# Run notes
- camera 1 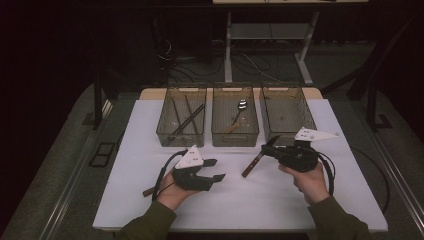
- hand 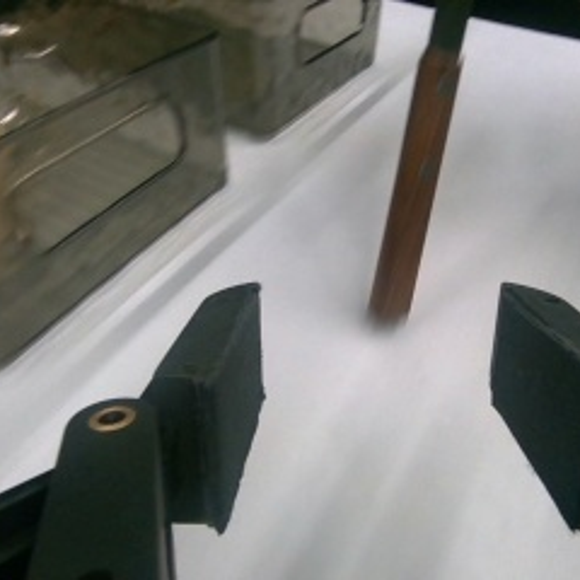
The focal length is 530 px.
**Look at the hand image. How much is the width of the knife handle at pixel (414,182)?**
Around 1.4 cm

